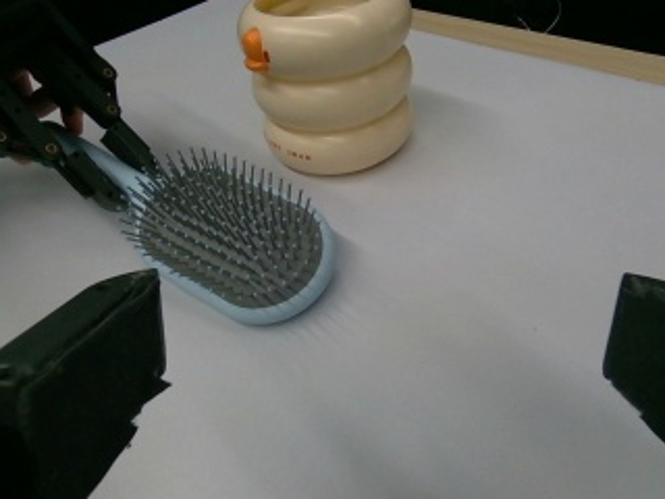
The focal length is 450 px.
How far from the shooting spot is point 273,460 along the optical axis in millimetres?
177

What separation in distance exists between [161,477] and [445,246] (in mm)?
172

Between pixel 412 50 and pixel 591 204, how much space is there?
0.243m

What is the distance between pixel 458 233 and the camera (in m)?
0.250

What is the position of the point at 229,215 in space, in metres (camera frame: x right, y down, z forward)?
(-0.053, -0.018, 0.236)

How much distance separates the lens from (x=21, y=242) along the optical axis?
0.298 m

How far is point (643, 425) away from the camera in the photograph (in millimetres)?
166

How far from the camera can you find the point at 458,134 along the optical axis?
0.316 metres

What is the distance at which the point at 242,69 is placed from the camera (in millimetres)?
440

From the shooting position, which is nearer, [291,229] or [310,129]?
[291,229]

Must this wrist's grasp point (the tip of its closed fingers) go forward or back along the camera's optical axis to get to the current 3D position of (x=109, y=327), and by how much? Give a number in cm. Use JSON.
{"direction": "back", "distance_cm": 4.4}

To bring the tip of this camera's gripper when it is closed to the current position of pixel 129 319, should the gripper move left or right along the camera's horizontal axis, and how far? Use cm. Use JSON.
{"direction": "left", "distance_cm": 4.3}

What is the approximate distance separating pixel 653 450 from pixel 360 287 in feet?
0.443

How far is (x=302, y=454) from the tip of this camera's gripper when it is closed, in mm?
101

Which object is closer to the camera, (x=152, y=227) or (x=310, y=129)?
(x=152, y=227)

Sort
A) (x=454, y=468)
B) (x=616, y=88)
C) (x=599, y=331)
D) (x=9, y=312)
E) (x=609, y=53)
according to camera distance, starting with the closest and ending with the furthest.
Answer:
(x=454, y=468) → (x=599, y=331) → (x=9, y=312) → (x=616, y=88) → (x=609, y=53)

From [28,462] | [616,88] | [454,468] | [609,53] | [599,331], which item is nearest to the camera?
[28,462]

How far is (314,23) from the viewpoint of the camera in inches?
9.18

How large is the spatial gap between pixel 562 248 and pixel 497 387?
90mm

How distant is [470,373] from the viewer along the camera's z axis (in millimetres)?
191

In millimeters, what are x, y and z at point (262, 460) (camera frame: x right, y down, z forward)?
(-27, 83, 178)

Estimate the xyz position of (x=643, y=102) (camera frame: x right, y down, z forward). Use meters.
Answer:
(0.219, -0.103, 0.313)

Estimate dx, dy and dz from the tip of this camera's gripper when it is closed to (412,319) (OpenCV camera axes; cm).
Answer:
(2.8, 2.7, 10.2)

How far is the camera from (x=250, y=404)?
0.196 m

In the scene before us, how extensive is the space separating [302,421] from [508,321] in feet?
0.337
